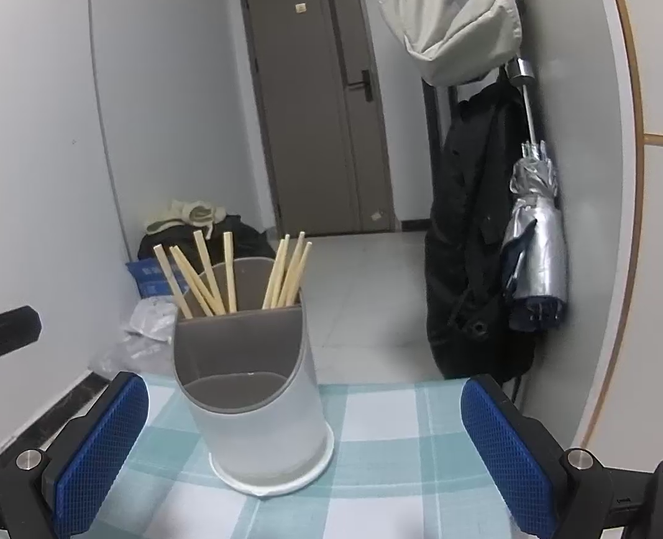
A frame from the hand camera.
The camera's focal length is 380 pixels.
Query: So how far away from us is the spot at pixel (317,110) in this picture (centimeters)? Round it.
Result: 242
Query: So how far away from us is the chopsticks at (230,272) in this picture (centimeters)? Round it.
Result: 33
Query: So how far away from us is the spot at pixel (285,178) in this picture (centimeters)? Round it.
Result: 265
